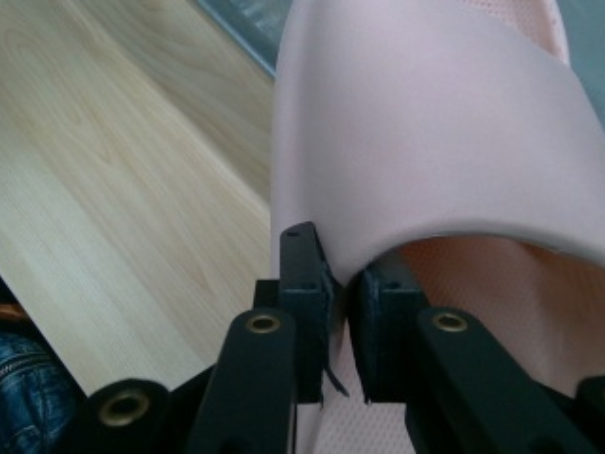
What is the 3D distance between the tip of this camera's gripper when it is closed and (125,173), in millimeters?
296

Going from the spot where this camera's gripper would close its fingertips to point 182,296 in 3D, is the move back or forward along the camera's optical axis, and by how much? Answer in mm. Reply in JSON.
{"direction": "forward", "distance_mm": 218}

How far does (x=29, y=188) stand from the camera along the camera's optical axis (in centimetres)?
34.7

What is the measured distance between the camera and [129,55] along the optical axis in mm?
383

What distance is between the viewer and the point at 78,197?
0.347 metres

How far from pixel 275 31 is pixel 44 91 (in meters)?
0.221

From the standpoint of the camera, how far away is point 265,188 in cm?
35.6

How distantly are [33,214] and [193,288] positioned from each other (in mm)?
153

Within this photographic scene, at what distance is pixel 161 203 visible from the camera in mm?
349

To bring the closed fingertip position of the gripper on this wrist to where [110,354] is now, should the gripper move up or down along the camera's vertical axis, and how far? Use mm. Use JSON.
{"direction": "down", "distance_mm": 92}

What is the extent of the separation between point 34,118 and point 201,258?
7.94 inches

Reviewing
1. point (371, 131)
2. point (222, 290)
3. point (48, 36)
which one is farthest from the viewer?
point (48, 36)

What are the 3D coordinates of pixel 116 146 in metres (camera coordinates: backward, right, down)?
(-0.360, -0.165, -0.071)

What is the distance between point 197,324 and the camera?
32.6 cm

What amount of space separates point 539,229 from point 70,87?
1.372ft

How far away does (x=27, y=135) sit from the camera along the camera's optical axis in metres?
0.359

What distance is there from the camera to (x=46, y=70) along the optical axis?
375mm

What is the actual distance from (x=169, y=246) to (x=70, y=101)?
168 millimetres

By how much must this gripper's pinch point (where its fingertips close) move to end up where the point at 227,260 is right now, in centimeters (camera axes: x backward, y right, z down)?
(-22.7, -6.9, 1.9)

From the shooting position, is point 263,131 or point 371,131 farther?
point 263,131

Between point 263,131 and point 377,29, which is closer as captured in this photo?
point 377,29

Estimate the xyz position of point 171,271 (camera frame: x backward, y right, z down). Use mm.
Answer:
(-335, -108, 37)

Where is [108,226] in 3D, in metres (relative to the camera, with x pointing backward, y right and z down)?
(-0.342, -0.164, -0.001)

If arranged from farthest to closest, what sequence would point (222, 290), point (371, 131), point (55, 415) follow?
point (55, 415) → point (222, 290) → point (371, 131)

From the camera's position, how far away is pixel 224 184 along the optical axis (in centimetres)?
35.5
